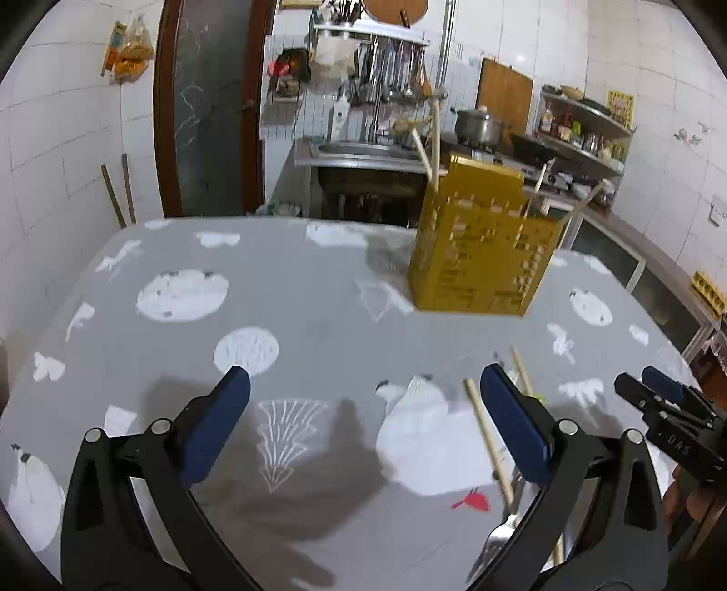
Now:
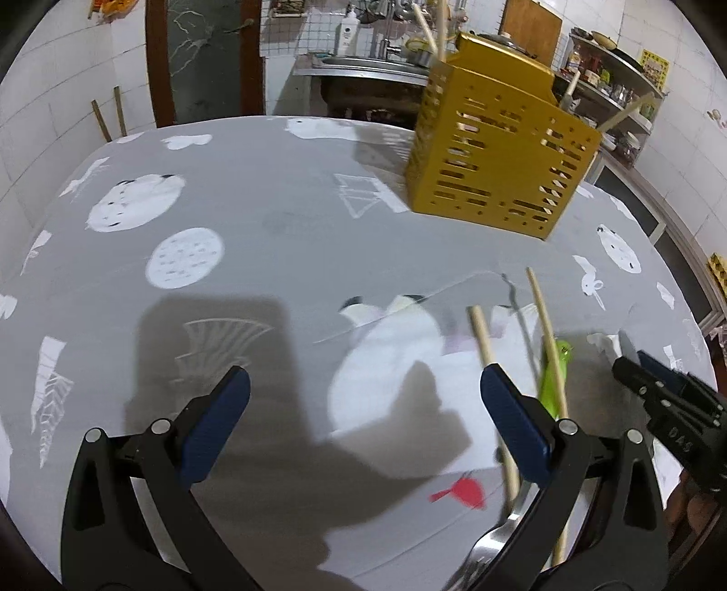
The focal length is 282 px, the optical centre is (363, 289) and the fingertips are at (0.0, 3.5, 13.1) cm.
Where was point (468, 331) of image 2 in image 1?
[465, 396]
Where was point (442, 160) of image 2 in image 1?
[439, 271]
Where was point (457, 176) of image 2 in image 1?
[451, 281]
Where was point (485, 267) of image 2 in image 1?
[474, 347]
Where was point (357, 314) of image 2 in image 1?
[387, 392]
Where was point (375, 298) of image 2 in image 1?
[398, 379]
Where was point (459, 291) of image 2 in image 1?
[457, 369]
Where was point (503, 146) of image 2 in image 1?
[484, 254]
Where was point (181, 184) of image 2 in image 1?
[225, 284]
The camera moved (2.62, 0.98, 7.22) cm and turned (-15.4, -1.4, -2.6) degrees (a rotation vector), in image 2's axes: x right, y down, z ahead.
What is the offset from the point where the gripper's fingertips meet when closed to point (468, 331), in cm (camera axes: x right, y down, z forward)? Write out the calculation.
In image 1: (465, 396)
Lens distortion: too large to triangulate
Depth ≈ 16.5 cm
Right of the camera ≈ 6.5 cm
Down from the camera ≈ 2.6 cm
From the fingertips = (right, down, depth) - fingertips = (6.5, 2.6, 16.5) - (0.0, 3.5, 13.1) = (6.5, -0.9, 3.4) cm
Between the fingers? no
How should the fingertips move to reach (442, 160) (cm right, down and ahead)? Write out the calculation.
In image 1: (439, 271)
Lens distortion: too large to triangulate
Depth ≈ 19.3 cm
Right of the camera ≈ 6.0 cm
Down from the camera ≈ -9.8 cm
From the fingertips = (right, down, depth) - fingertips = (6.0, -9.8, 19.3) - (0.0, 3.5, 13.1) = (6.0, -13.3, 6.2) cm
Between the fingers? no
